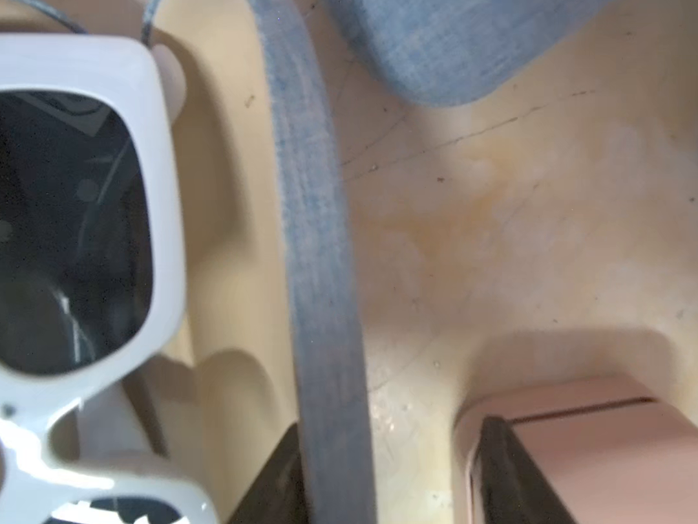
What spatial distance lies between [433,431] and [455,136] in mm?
84

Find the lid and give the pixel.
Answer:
[318,203]

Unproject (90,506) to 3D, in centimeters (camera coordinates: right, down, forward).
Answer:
(-5.2, 4.6, 10.0)

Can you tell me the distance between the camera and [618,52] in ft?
0.38

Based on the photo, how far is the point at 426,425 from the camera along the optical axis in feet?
0.45

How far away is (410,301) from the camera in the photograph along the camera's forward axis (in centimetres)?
12.9

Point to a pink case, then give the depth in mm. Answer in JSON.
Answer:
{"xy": [607, 446], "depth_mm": 113}

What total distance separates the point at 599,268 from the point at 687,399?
0.187ft

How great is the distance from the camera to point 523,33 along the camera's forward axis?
0.276 ft

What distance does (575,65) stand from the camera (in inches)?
4.52

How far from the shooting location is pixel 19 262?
91 millimetres

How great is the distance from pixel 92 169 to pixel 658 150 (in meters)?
0.15

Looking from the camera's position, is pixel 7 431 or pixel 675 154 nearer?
pixel 7 431

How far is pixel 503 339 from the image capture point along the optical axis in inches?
5.25

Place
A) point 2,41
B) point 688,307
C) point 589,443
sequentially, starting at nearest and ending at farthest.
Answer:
point 2,41 → point 589,443 → point 688,307

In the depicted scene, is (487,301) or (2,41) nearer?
(2,41)

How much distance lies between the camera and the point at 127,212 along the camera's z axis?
0.309 ft

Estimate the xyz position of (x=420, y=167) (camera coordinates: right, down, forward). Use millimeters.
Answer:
(21, -25, 120)

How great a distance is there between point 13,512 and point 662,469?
148mm
